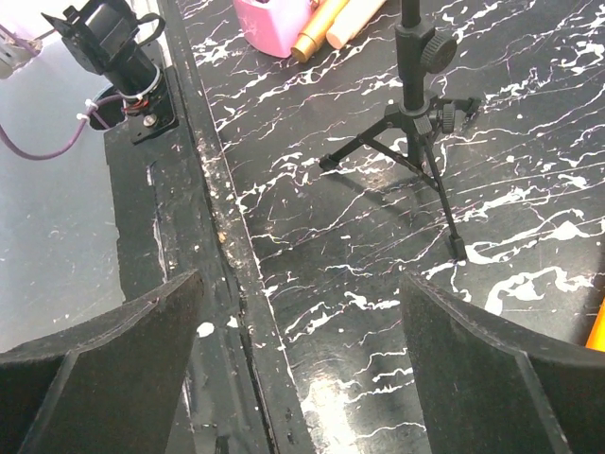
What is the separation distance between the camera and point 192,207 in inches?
16.76

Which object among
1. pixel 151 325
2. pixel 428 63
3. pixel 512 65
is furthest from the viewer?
pixel 512 65

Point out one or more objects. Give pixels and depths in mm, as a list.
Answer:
- stand (421, 110): 269 mm

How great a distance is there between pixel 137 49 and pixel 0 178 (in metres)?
0.300

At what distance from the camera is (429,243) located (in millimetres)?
325

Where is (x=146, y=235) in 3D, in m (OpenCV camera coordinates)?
(-0.180, 0.006, 0.423)

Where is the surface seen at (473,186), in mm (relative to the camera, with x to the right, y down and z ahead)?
(154, -40, 335)

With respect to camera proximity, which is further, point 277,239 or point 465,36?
point 465,36

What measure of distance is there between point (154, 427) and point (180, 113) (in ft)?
1.540

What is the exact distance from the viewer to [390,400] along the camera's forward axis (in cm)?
28.4

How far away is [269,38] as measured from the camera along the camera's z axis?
46.4cm

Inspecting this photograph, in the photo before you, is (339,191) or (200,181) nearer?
(339,191)

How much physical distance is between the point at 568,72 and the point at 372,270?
10.73 inches

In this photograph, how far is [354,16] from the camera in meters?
0.441

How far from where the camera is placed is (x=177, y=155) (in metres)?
0.468

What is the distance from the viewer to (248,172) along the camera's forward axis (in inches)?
16.49

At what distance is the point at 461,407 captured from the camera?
0.091 metres

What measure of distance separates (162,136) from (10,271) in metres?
0.257
